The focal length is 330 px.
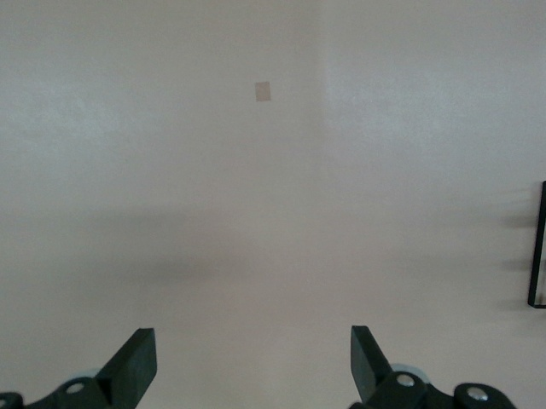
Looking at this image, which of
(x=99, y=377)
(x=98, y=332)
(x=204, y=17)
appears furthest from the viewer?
(x=98, y=332)

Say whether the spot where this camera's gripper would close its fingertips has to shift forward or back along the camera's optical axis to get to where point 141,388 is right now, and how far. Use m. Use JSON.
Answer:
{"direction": "back", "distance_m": 0.031}

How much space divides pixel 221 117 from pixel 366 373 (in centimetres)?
48.3

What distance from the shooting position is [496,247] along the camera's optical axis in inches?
22.52

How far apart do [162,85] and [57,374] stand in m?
0.563

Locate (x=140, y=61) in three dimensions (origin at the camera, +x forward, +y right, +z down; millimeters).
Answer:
(527, -217, -236)

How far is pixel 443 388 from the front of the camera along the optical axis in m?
0.615

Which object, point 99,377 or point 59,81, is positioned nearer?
point 99,377

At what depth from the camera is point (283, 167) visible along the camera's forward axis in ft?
1.812

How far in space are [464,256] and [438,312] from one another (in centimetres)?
11.0

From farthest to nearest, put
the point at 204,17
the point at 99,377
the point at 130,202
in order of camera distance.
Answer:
the point at 130,202 → the point at 204,17 → the point at 99,377

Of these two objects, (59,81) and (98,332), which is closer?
(59,81)

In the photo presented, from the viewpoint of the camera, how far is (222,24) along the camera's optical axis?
51.8 centimetres

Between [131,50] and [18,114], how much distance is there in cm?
21.8

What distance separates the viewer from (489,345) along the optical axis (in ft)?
1.972

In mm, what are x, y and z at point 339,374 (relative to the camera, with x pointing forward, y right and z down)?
(611, 118, 310)

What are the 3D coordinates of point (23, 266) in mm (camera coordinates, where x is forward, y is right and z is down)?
(581, -447, 103)

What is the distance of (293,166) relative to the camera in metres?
0.552

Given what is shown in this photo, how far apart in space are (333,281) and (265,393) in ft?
0.829

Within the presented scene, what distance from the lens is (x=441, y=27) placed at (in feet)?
1.697

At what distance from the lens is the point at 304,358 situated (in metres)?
0.606

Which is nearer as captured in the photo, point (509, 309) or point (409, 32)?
point (409, 32)

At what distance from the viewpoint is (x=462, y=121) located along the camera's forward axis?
54.0cm

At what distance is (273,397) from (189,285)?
0.268m

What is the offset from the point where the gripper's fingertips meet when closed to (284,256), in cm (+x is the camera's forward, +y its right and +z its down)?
(41.2, 2.6, 2.1)

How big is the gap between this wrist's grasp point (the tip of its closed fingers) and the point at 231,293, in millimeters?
437

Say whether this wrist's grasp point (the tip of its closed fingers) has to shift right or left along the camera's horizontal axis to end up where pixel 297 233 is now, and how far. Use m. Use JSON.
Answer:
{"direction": "right", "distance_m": 0.048}
